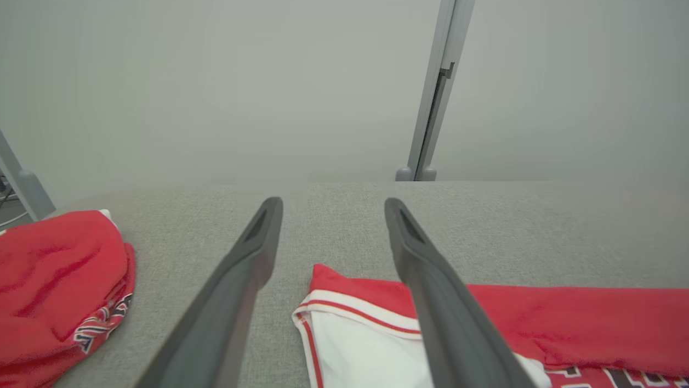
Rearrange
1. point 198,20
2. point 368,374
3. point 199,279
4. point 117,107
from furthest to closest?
1. point 117,107
2. point 198,20
3. point 199,279
4. point 368,374

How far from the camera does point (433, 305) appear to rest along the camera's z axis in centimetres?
6.6

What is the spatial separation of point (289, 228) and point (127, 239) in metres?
0.176

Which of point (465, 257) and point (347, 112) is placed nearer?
point (465, 257)

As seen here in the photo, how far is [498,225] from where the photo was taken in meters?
0.330

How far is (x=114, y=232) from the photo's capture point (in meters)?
0.251

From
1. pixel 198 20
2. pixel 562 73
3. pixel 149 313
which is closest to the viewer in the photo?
pixel 149 313

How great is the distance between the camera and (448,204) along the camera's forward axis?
1.206ft

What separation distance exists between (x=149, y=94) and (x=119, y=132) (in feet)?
0.418

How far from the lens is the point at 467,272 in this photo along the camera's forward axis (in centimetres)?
26.2

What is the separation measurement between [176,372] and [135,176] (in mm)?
781

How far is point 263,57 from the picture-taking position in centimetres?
53.4

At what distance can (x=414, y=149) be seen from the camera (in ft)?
2.271

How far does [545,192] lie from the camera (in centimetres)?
42.3

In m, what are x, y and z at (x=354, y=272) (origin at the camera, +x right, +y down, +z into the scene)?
(0.010, 0.075, 0.256)

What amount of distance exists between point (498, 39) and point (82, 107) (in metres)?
0.914

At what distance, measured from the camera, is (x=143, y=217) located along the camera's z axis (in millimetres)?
324

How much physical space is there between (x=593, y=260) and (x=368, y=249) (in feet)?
0.810

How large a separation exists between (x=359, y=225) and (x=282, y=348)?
15.5cm

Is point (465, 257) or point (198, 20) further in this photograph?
point (198, 20)

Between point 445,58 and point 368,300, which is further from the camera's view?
point 445,58

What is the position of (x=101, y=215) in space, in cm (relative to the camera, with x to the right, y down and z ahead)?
(-24.3, 2.2, 25.8)

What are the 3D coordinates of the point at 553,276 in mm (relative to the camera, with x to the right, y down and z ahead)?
(207, 82, 262)
